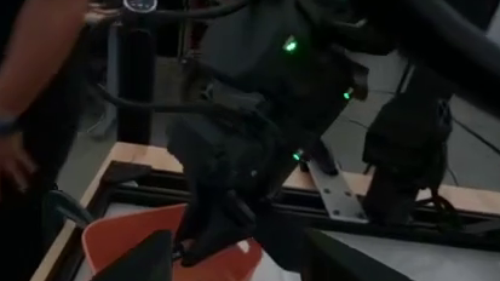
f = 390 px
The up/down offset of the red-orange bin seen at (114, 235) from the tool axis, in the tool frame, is 12 centimetres down.
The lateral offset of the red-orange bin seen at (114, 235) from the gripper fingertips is 9 centimetres to the left.
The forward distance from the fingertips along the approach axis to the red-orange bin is 24 centimetres.
